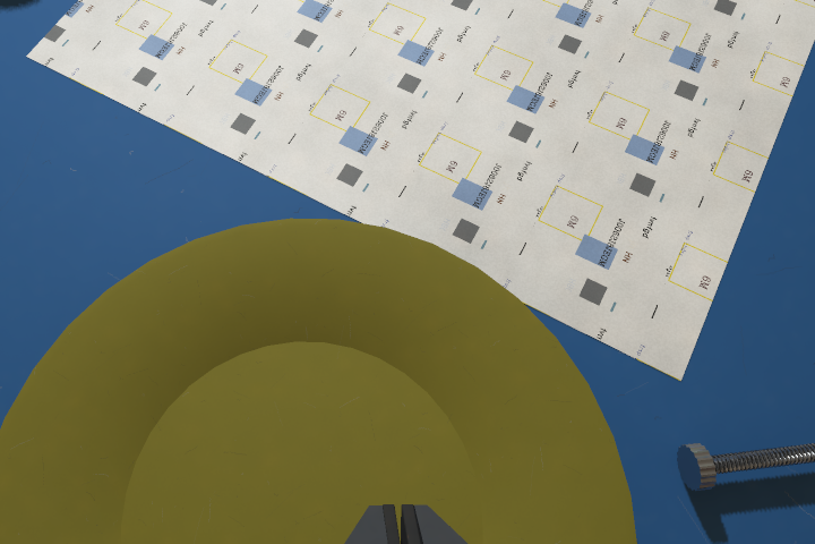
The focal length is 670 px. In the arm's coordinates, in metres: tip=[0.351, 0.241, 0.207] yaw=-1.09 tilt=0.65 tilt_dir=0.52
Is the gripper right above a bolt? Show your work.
Bolt: at (706, 466)
Spot straight below the gripper: (380, 539)
Gap right in the picture ≈ 0.101 m
Gap up in the picture ≈ 0.019 m
Picture right, in the arm's axes = (cos(yaw), sin(yaw)) = (cos(-1.09), sin(-1.09)) = (0.462, -0.887)
Picture up, in the arm's axes = (-sin(yaw), cos(yaw)) = (0.887, 0.462)
Move = gap right × picture right + gap up × picture up = 0.101 × (0.462, -0.887) + 0.019 × (0.887, 0.462) = (0.064, -0.081) m
Goal = tip + move = (0.351, 0.241) + (0.064, -0.081) = (0.415, 0.160) m
Length of the move = √(0.064² + (-0.081)²) = 0.103 m
Lined up (within 0.02 m)? 0.103 ≥ 0.02, so no
